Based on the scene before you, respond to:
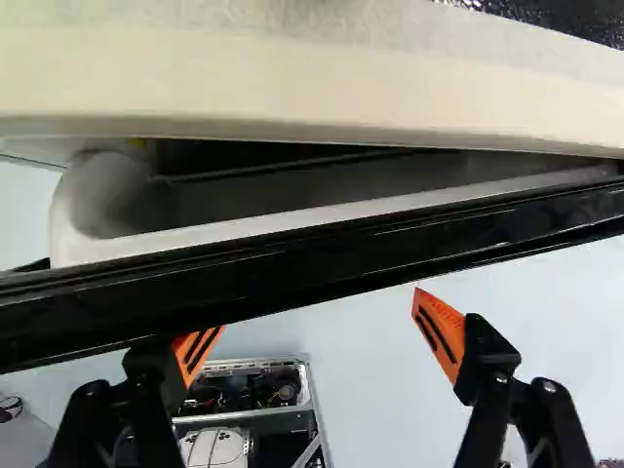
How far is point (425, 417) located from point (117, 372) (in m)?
1.305

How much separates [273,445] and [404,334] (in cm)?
67.8

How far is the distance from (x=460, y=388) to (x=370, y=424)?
1.215 m

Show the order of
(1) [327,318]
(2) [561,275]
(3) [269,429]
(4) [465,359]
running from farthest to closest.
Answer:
(2) [561,275]
(1) [327,318]
(3) [269,429]
(4) [465,359]

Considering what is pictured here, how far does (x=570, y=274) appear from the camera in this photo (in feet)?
3.843

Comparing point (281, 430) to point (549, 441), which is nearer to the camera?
point (549, 441)

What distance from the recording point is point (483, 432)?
0.274ft

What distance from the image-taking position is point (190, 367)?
0.129 meters

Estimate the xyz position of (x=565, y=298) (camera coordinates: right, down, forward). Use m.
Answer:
(1.280, 0.288, 1.185)

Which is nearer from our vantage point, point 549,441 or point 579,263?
point 549,441

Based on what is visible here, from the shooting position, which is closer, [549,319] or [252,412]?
[252,412]

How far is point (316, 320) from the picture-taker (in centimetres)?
95.0

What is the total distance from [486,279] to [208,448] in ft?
3.942

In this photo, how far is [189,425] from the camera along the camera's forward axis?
562 millimetres

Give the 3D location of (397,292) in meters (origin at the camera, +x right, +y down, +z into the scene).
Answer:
(0.327, 0.211, 0.998)

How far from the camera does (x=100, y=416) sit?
9.7cm

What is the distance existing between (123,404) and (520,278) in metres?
1.463

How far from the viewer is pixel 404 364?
1.052m

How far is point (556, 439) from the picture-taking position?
8.1 cm

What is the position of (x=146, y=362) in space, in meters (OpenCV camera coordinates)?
(-0.080, 0.055, 0.106)

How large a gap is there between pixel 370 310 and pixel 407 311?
174 millimetres

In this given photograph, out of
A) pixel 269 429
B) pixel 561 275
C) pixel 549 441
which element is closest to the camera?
pixel 549 441

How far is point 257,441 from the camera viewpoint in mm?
572
